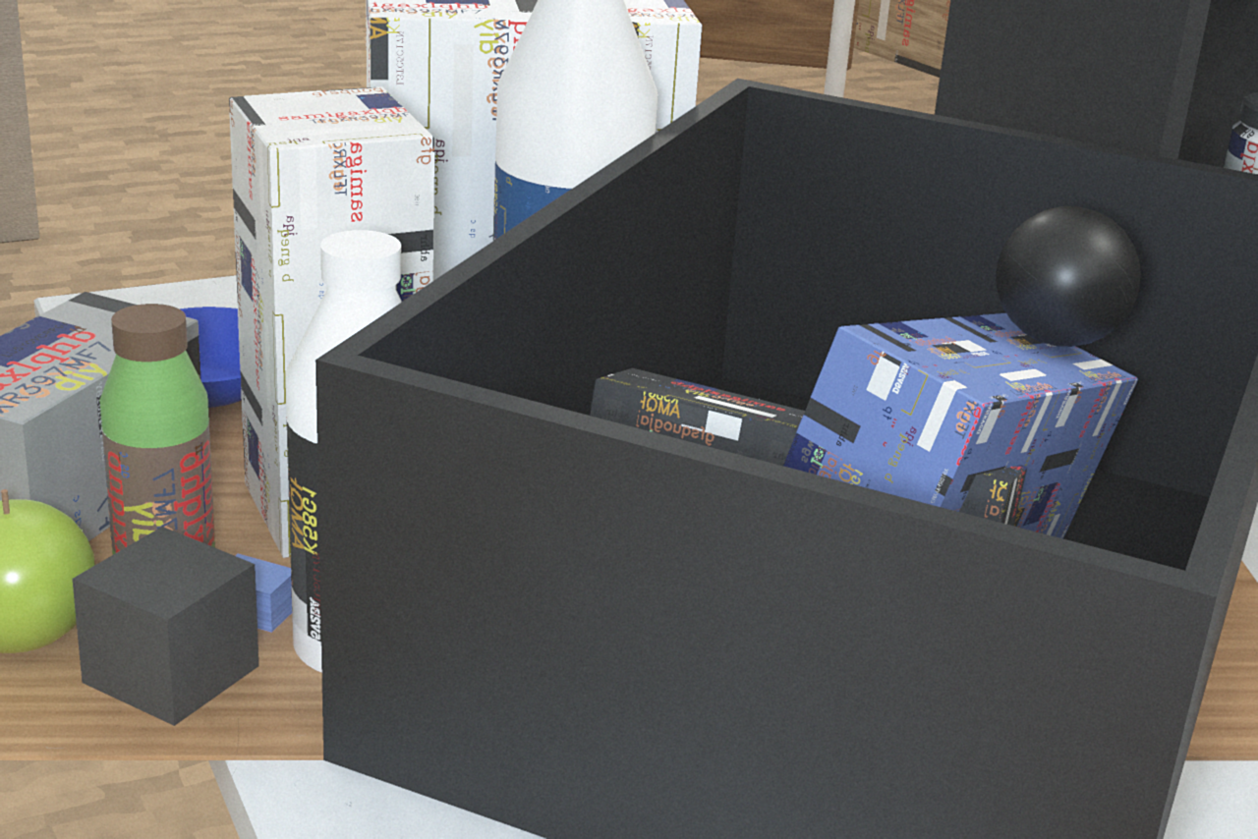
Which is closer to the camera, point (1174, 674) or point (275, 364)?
point (1174, 674)

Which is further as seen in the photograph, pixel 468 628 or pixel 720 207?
pixel 720 207

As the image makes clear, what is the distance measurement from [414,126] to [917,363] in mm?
237

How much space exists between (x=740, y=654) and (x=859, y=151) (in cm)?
40.2

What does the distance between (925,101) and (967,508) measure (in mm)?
3906

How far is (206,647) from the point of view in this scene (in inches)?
27.88

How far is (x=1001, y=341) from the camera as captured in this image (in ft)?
2.551

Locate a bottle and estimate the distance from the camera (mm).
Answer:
(155, 430), 749 mm

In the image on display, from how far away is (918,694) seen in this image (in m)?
0.567

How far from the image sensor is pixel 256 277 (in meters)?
0.786

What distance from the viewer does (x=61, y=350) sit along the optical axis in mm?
820

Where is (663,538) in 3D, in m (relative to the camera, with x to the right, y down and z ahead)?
(0.011, 0.039, 0.583)

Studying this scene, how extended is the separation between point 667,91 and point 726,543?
394 mm

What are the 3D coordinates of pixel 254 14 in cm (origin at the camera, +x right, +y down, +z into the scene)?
(-100.1, -108.2, 481.8)

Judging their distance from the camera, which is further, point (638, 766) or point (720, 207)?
point (720, 207)

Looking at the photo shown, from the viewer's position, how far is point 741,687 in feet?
1.950

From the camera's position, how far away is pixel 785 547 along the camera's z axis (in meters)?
0.565

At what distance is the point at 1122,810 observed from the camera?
55.3cm
